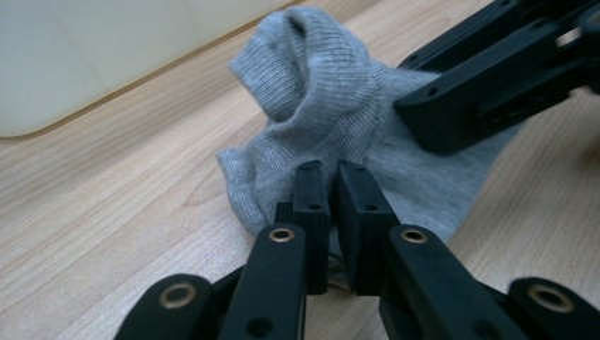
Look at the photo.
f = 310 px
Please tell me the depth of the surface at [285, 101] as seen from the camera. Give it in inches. 3.4 in or so.
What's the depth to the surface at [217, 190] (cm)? Depth: 12.9 cm.
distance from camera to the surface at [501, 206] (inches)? About 4.8 in.
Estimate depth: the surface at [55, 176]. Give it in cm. 13.4 cm, roughly.
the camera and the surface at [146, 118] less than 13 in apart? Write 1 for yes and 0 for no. 1
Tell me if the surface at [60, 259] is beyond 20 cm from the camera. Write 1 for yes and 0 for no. 0
